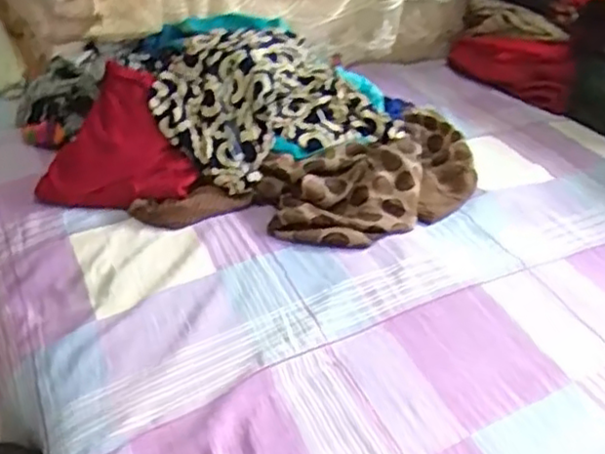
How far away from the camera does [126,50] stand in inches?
38.85

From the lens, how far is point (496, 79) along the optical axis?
4.452ft

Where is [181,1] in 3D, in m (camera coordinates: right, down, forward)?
(-0.189, -0.353, 1.053)

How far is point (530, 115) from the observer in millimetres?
1222

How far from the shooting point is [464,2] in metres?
1.368

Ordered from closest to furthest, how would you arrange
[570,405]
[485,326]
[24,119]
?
[570,405] < [485,326] < [24,119]

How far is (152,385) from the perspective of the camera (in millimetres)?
638

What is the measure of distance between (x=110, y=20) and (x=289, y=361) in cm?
60.8

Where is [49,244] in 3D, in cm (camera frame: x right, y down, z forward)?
(-29.5, 2.0, 78.8)

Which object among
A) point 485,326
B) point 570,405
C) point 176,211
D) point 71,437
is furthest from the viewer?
point 176,211

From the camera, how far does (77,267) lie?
29.99 inches

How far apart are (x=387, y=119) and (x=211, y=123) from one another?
0.272m

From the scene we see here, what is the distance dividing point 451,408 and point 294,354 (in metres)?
0.158

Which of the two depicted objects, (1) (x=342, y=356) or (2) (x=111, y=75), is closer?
(1) (x=342, y=356)

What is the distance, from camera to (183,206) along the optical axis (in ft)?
2.747

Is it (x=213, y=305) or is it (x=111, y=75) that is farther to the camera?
(x=111, y=75)

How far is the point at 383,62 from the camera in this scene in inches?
52.60

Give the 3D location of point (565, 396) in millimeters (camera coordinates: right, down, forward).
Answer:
(257, 166, 687)

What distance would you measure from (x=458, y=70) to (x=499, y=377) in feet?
2.825

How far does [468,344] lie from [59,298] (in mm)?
438

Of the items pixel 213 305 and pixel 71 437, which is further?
pixel 213 305

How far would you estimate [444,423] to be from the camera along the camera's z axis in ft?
2.116

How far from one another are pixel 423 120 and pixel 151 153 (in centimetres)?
46.2
